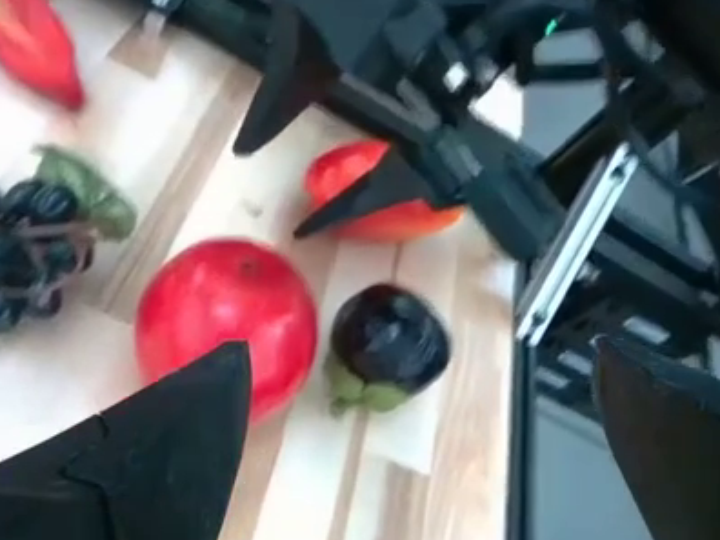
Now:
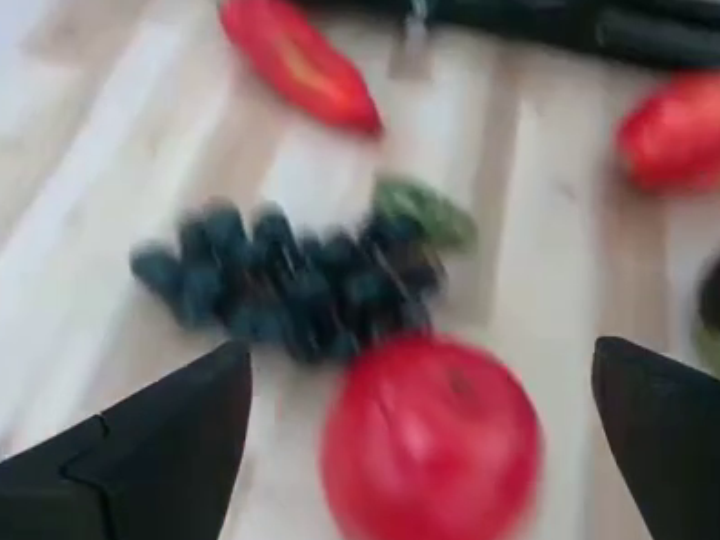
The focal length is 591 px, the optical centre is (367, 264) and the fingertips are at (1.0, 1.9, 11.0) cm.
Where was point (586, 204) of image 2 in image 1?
[267, 225]
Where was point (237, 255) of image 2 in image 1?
out of view
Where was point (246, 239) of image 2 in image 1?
out of view
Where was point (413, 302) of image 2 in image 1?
[45, 280]
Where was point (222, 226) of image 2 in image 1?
out of view
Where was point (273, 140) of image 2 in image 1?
out of view
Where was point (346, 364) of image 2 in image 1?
out of view
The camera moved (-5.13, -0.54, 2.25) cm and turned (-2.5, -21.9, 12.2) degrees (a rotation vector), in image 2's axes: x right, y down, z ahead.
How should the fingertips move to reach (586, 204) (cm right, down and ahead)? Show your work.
Match in image 1: (267, 225)
Lens distortion: small
Corrected for the turn = (267, 225) rotated by (2.5, 21.9, -12.2) degrees = (485, 196)
Shift in x = 485 - 586 = -101 px
Pixels from centre = 485 - 367 = 118 px
Depth = (focal length × move right - pixels from centre × move ahead) / shift = (591 × (-5.13) - 118 × 2.25) / (-101) = (-3031.83 - 265.5) / (-101) = -3297.33 / (-101) = 32.6 cm
Right of the camera = (x - centre x) × depth / focal length = (586 - 367) × 32.6 / 591 = 12.1 cm
Down from the camera = (y - centre y) × depth / focal length = (204 - 264) × 32.6 / 591 = -3.3 cm
Offset = (right, down, depth) - fingertips = (12.1, -3.3, 32.6) - (1.0, 1.9, 11.0) = (11.1, -5.2, 21.6) cm
Would closing now pinch that exact spot? no
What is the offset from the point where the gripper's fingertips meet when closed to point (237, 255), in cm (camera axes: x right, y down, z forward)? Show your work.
Match in image 1: out of view, so can't triangulate
Estimated depth ≈ 23.8 cm
Right of the camera = (x - centre x) × depth / focal length = (237 - 367) × 23.8 / 591 = -5.2 cm
Down from the camera = (y - centre y) × depth / focal length = (255 - 264) × 23.8 / 591 = -0.4 cm
Offset = (right, down, depth) - fingertips = (-5.2, -0.4, 23.8) - (1.0, 1.9, 11.0) = (-6.2, -2.3, 12.8) cm
Would closing now pinch that exact spot? no
